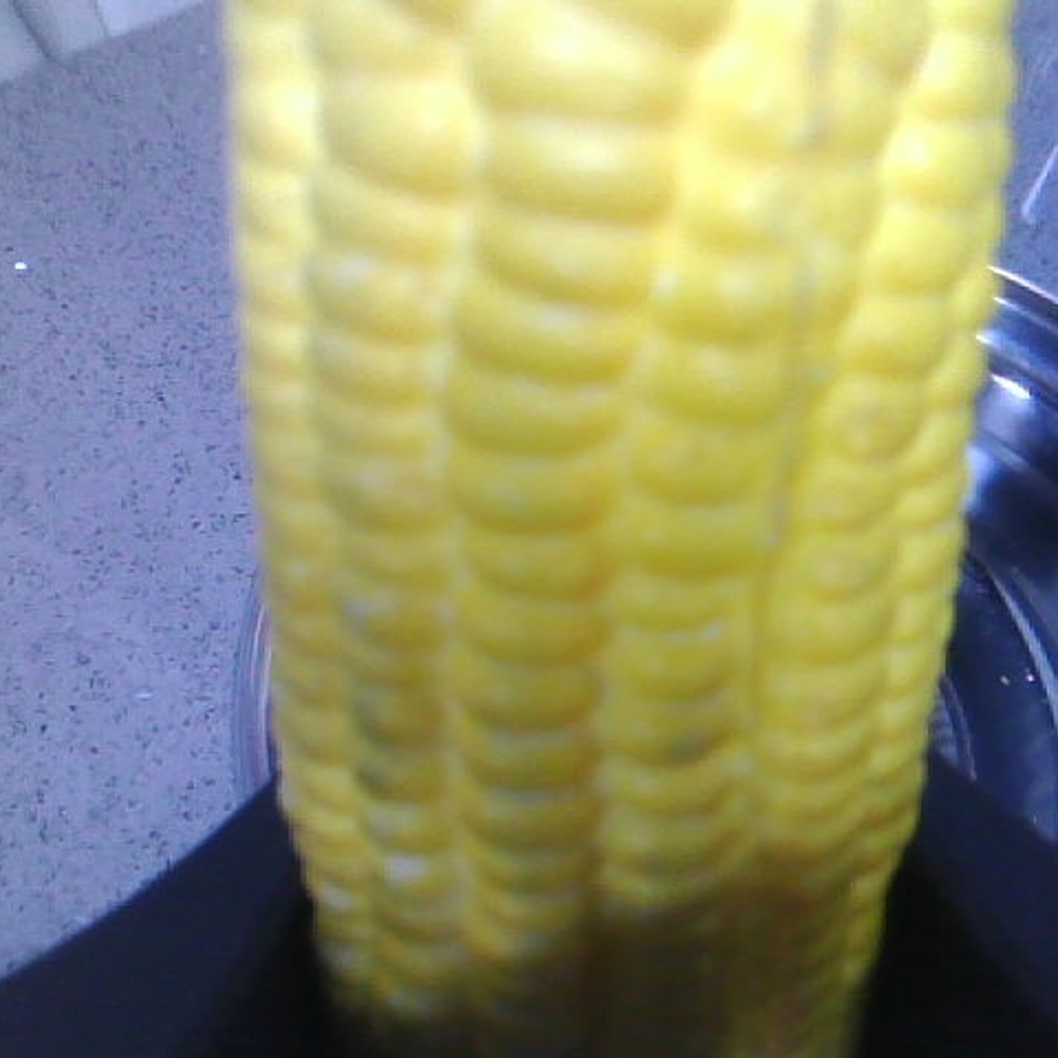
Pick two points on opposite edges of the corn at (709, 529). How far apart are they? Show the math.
Actual span ≈ 4.9 cm
Edge pixels: (261, 529), (962, 529)
Apparent span = 962 - 261 = 701 px
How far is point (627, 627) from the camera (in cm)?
6.9
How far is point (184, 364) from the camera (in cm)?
42.5
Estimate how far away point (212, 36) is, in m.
0.49
